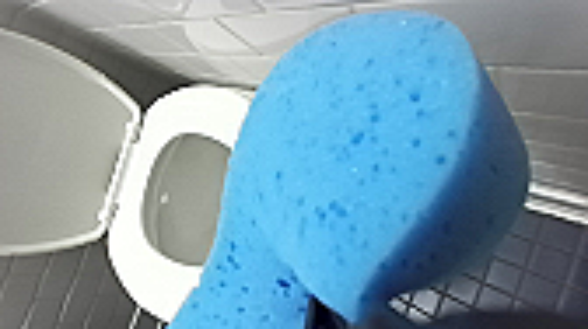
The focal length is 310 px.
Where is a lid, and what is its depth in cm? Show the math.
Pixel: (68, 113)
Edges: (69, 246), (70, 57)
Size in the image = √((70 − 69)² + (246 − 57)²) = 189 px
Real size ≈ 35.0 cm
Depth = focal length × real size ÷ size in the image = 310 × 35.0 ÷ 189 = 57.4 cm
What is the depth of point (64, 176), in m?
0.571
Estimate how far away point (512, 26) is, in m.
0.172
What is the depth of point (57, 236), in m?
0.564
